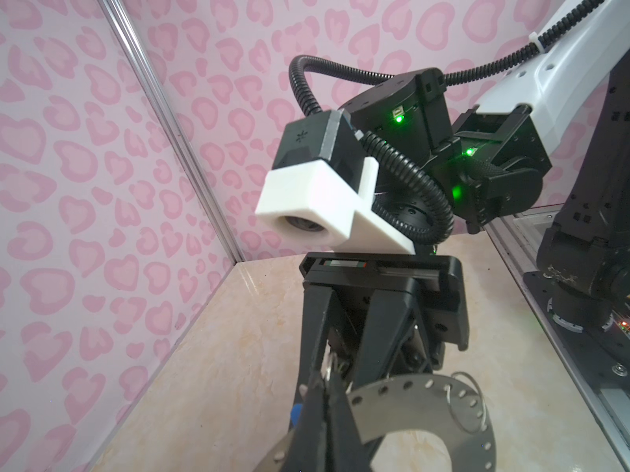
How far is it from pixel 491,48 over to pixel 501,48, in centimeters?
around 1.7 cm

Can you measure pixel 393,60 to pixel 604,453, in centimeters?
around 65.0 cm

For pixel 604,453 and pixel 491,48, which is farther from the camera?
pixel 491,48

am i right that pixel 305,52 is further from camera than pixel 55,410
(Y/N)
Y

How far away does pixel 393,60 sit from the point where this was shot, in centimeters?
around 55.5 cm

Estimate the distance from the camera to pixel 519,77. Report lengths in centimeters.
around 21.2 cm

In this image, is pixel 501,48 over 20 cm away from the camera? (Y/N)
Y

How far is pixel 305,52 to pixel 519,77, in centimeters?
around 48.9 cm

